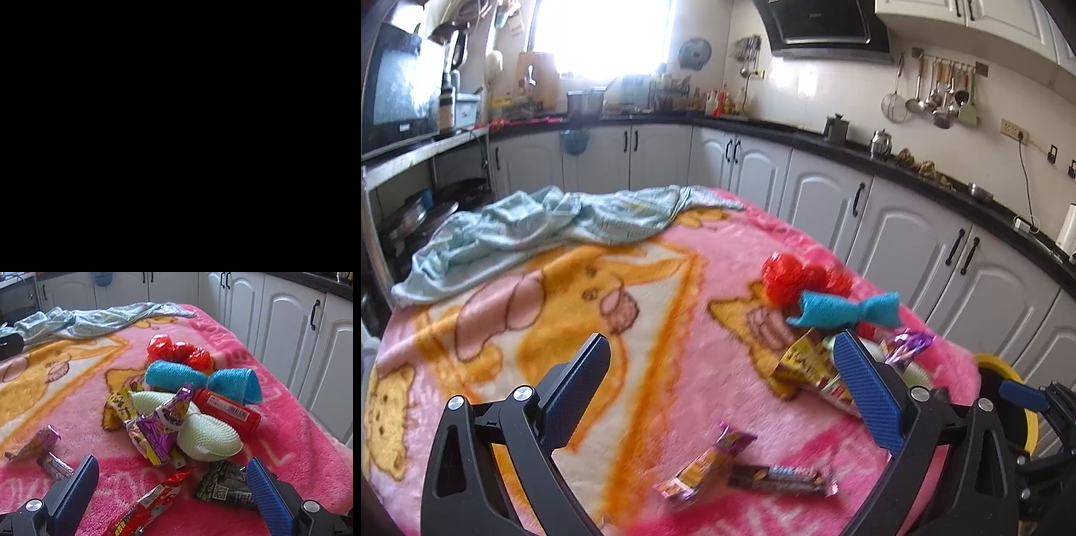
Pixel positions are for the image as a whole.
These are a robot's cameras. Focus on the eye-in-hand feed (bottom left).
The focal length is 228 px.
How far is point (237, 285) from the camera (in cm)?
120.1
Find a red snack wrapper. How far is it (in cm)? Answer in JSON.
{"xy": [145, 513], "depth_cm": 18.9}
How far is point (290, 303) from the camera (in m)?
0.85
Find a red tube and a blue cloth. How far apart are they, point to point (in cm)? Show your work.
Red tube: pixel (226, 409), depth: about 27.9 cm
Blue cloth: pixel (200, 380), depth: about 31.2 cm
Offset in the image plane: about 4.9 cm
Depth offset = 31.2 - 27.9 = 3.3 cm
Straight-line distance = sqrt(offset in the image plane^2 + depth offset^2) = sqrt(4.9^2 + 3.3^2) = 5.9 cm
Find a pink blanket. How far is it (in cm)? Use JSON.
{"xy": [212, 531], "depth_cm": 18.4}
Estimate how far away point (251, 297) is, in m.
1.11
